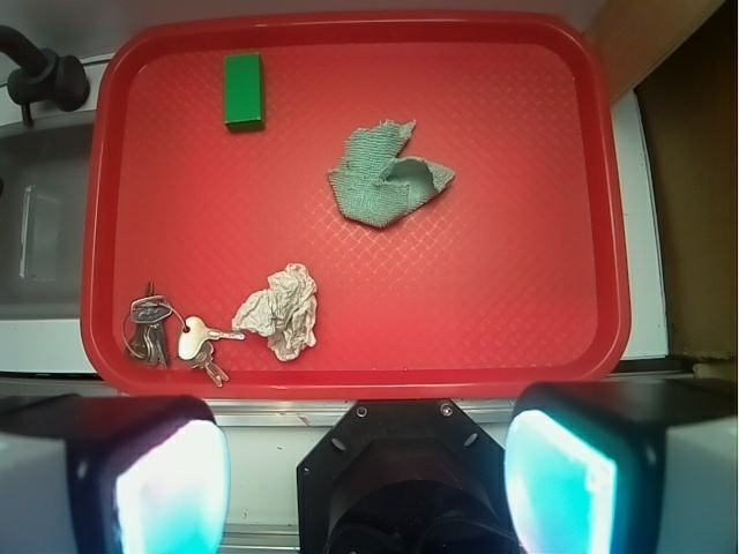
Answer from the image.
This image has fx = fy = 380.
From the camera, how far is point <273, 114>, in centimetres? Point <273, 114> sits about 31.3 cm away.
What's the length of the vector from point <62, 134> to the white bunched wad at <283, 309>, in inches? Somewhere around 10.8 in.
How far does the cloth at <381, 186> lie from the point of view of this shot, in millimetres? 299 mm or so.
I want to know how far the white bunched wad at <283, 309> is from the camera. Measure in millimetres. Roughly 286 mm.
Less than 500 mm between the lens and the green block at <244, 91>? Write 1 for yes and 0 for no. 1
